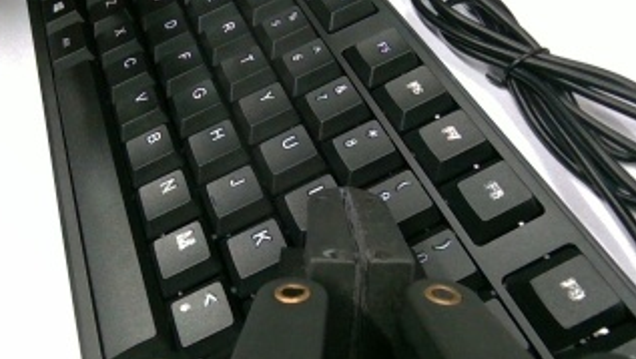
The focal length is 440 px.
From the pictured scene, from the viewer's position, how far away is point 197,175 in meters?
0.129

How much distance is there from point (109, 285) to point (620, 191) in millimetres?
144

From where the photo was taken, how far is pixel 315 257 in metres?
0.071

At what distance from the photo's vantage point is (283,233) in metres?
0.117

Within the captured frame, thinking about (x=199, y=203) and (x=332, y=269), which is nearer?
(x=332, y=269)

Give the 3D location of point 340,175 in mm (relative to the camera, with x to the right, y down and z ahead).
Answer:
(6, -1, 124)

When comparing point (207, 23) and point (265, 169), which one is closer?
point (265, 169)

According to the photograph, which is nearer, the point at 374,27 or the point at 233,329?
the point at 233,329

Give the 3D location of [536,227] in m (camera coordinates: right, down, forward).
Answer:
(0.053, 0.012, 0.108)

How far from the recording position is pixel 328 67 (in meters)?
0.140

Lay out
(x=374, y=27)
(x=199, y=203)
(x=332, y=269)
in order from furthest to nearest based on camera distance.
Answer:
(x=374, y=27), (x=199, y=203), (x=332, y=269)

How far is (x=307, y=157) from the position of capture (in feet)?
0.407

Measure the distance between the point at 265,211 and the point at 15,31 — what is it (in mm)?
176

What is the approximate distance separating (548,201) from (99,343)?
0.121 m

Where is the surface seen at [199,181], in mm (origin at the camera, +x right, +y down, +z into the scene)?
(-35, 1, 128)

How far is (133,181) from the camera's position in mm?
133

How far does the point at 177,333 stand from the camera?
0.349ft

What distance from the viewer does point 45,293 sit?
136 mm

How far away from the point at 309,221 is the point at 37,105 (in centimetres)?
15.6

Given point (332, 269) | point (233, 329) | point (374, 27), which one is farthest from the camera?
point (374, 27)

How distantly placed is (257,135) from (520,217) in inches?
2.96

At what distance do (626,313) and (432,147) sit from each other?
0.057 metres

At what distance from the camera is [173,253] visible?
11.6 centimetres
